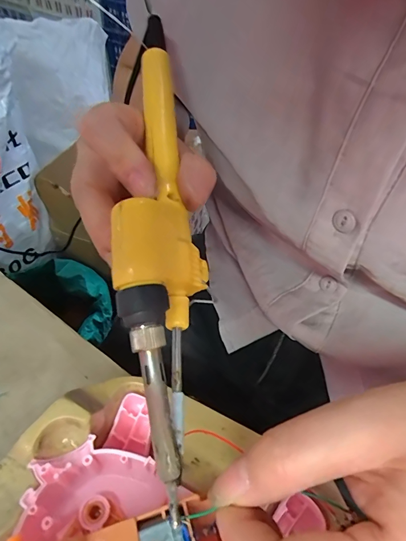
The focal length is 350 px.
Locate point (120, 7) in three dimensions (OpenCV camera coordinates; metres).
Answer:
(-0.360, -1.140, 1.520)

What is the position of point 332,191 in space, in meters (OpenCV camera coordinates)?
(0.062, -0.038, 0.168)

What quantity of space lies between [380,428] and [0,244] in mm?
757

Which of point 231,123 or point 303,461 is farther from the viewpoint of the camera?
point 231,123

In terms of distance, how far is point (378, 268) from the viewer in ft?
0.584

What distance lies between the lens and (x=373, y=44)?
0.495 ft

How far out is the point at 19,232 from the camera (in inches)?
29.09

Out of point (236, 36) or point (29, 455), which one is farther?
point (236, 36)

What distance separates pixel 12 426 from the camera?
0.713 feet

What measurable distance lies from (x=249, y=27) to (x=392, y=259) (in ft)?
0.500

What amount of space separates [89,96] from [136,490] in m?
1.029

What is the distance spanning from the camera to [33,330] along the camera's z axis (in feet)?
0.870

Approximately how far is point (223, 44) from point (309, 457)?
21.8 cm

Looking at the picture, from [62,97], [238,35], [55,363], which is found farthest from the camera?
[62,97]

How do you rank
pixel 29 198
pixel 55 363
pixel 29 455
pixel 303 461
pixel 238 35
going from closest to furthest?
pixel 303 461 < pixel 29 455 < pixel 238 35 < pixel 55 363 < pixel 29 198

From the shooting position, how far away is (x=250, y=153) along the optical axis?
198 millimetres

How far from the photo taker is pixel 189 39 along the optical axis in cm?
21.3

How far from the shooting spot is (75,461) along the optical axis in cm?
16.6

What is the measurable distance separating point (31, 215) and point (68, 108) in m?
0.366

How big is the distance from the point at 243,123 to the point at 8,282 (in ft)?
0.760

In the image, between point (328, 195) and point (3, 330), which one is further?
point (3, 330)

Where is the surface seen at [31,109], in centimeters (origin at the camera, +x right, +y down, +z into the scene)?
(-39.9, -37.4, 81.5)

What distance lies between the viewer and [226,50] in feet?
0.684
